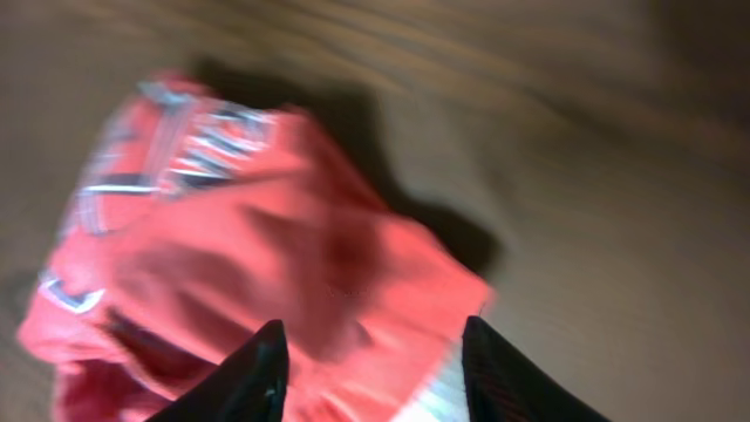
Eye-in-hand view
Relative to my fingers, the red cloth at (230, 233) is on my left.
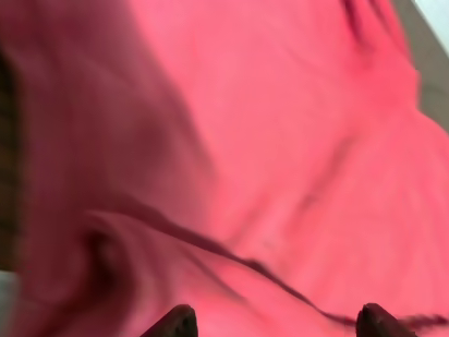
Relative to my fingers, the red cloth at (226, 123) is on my left.
